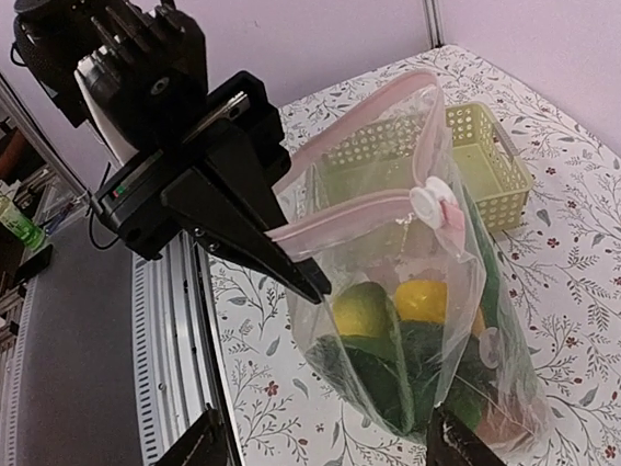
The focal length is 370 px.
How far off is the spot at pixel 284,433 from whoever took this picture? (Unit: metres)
0.391
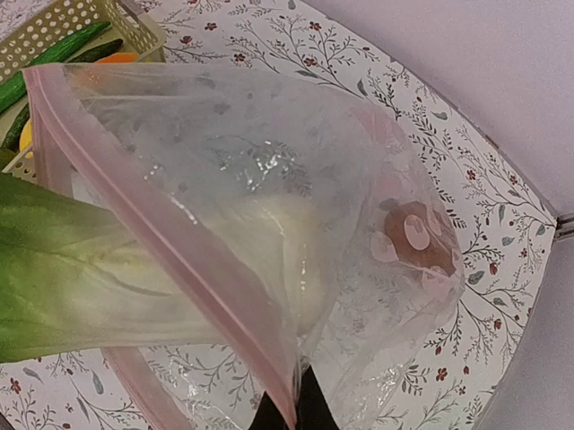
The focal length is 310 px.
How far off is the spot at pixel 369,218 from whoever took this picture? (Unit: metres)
0.302
